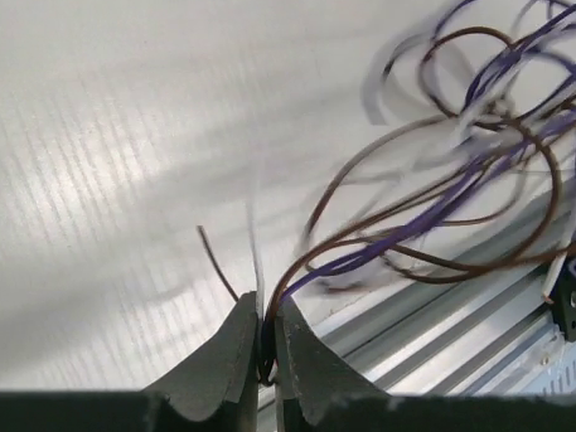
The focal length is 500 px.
### Say the depth of the spot at pixel x=363, y=8. In millimeters, please. Tell me briefly.
270mm or so.

### Compare the depth of the spot at pixel x=272, y=88 and the spot at pixel x=513, y=24; which is closer to the camera? Answer in a sentence.
That would be the spot at pixel x=272, y=88.

### How far into the scene is the spot at pixel x=338, y=318, counting from the camera? In millimeters, please. Tell me briefly.
Approximately 265mm.

### Say how far the spot at pixel x=363, y=8 is from the spot at pixel x=513, y=24. In millimeters, please. Answer in a sentence.
I'd say 130mm.

### Which is closer: the spot at pixel x=401, y=124, the spot at pixel x=120, y=38? Tell me briefly.
Going with the spot at pixel x=120, y=38.

